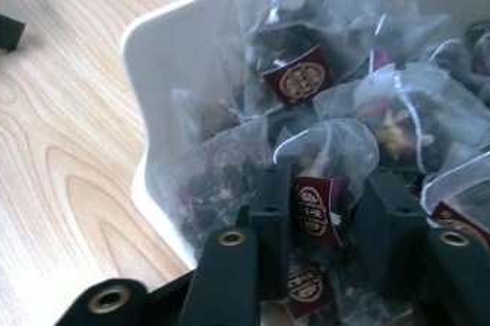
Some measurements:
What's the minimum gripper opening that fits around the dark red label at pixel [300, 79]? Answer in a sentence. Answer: My estimate is 0.7 in.
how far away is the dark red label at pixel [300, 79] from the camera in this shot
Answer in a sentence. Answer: It's 4.1 in away.
